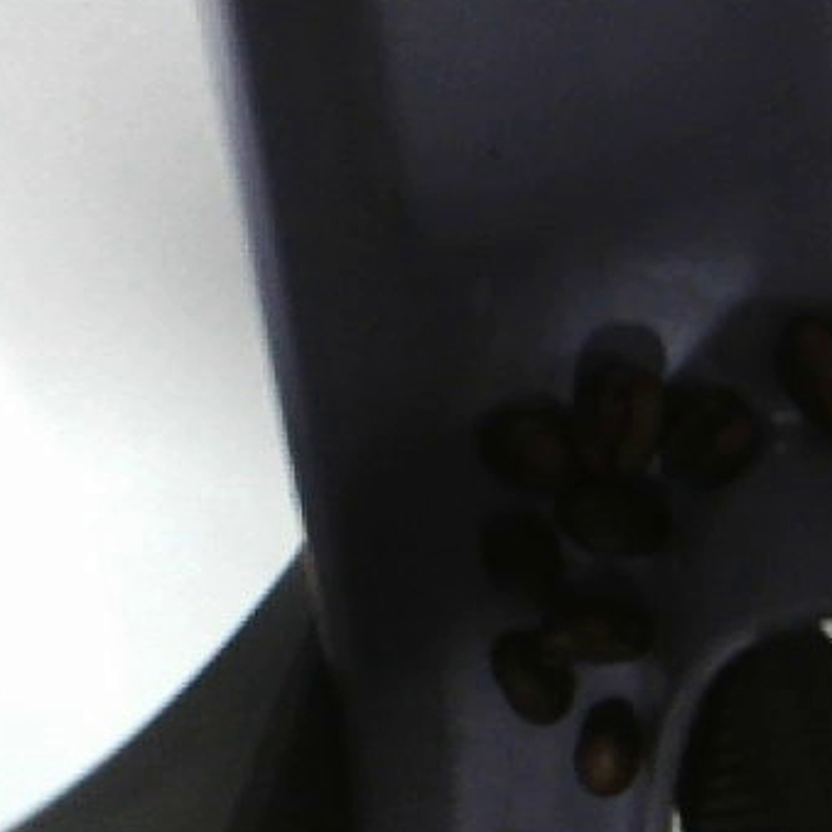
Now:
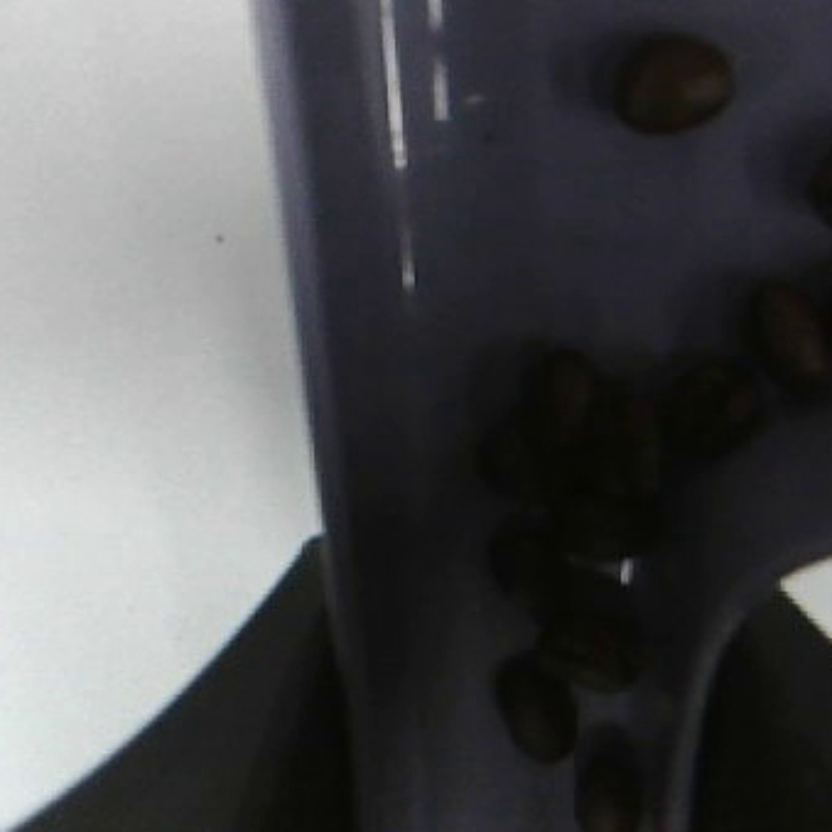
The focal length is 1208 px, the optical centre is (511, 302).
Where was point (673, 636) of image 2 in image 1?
on the gripper
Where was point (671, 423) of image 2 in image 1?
moved
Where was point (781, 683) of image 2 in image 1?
on the gripper
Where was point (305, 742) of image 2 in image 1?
on the gripper
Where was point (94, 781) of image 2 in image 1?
on the gripper
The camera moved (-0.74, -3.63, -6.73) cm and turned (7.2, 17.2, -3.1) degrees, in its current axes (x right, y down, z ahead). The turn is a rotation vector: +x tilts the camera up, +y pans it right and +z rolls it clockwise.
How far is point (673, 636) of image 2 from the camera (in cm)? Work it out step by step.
Match in image 1: it moves with the camera, so can't triangulate
Estimated depth: about 11.5 cm
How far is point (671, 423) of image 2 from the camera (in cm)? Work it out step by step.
Match in image 1: it moved, so can't triangulate
Estimated depth: about 12.2 cm
